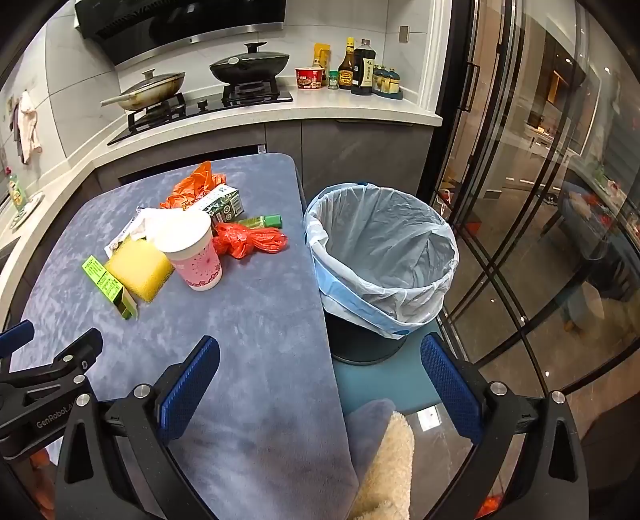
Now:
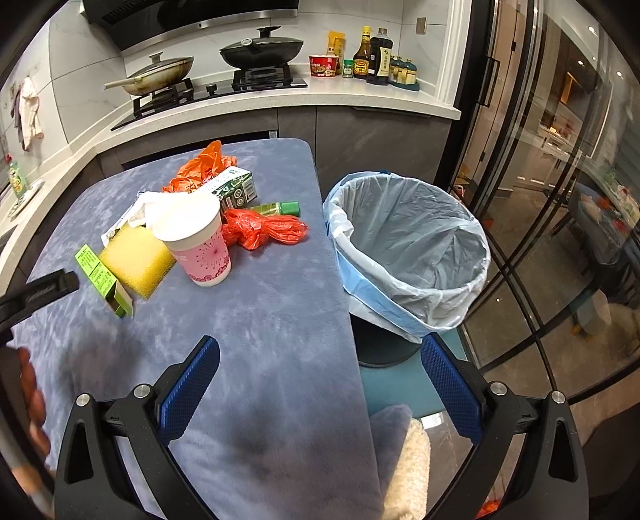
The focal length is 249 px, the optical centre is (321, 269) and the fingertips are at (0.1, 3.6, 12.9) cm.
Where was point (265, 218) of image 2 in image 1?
[250, 231]
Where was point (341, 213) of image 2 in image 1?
[316, 223]
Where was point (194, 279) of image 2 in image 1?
[190, 284]
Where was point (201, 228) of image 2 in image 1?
[196, 241]
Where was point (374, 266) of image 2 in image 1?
[344, 270]
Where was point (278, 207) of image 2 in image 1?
[262, 220]
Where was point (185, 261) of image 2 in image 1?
[182, 269]
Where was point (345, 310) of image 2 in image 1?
[319, 309]
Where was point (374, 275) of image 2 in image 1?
[345, 277]
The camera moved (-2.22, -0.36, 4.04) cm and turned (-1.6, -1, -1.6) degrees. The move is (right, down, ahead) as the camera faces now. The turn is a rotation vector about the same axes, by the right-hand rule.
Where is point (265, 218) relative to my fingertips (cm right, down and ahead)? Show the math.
Same point in image 1: (250, 231)
Lens distortion: small
With the camera's turn undone = (250, 231) rotated by (1.6, 1, 1.6) degrees = (256, 222)
Disparity in x = 256 − 265 = -9 px, too small to triangulate
Depth by eye ≈ 27.7 cm
Right of the camera ≈ -6.4 cm
Down from the camera ≈ -5.9 cm
From the fingertips = (right, down, depth) − fingertips = (-6.4, -5.9, 27.7) − (0.1, 3.6, 12.9) = (-6.5, -9.5, 14.8) cm
Between the fingers? no
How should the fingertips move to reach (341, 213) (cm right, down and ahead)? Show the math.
Same point in image 1: (316, 223)
Lens distortion: small
With the camera's turn undone = (316, 223) rotated by (1.6, 1, 1.6) degrees = (322, 216)
Disparity in x = 322 − 341 = -19 px
Pixels from centre = 322 − 321 = 1 px
Depth = (focal length × move right − pixels from centre × move ahead) ÷ disparity = (249 × (-2.22) − 1 × 4.04) ÷ (-19) = (-552.78 − 4.04) ÷ (-19) = -556.82 ÷ (-19) = 29.3 cm
Right of the camera ≈ 2.4 cm
Down from the camera ≈ -6.8 cm
From the fingertips = (right, down, depth) − fingertips = (2.4, -6.8, 29.3) − (0.1, 3.6, 12.9) = (2.3, -10.4, 16.4) cm
Between the fingers? no
